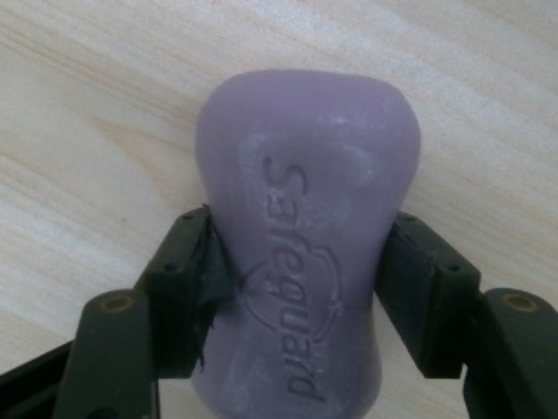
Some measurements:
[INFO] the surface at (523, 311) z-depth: 2.6 inches
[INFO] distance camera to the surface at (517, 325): 2.4 inches
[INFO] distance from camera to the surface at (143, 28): 4.0 inches
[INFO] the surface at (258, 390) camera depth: 3.3 inches
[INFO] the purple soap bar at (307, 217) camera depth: 2.9 inches
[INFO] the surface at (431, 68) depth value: 4.1 inches
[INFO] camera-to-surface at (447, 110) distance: 4.2 inches
